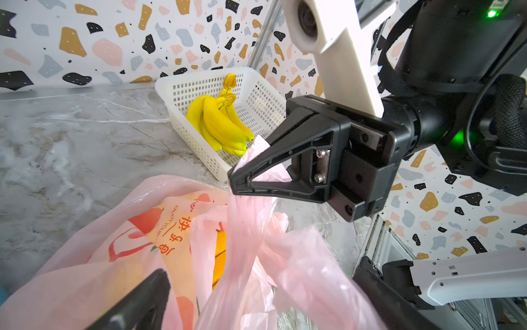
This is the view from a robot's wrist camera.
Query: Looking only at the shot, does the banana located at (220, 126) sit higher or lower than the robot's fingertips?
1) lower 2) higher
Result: 2) higher
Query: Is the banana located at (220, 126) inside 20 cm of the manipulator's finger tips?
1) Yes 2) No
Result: 2) No
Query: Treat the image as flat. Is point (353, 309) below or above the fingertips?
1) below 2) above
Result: 1) below
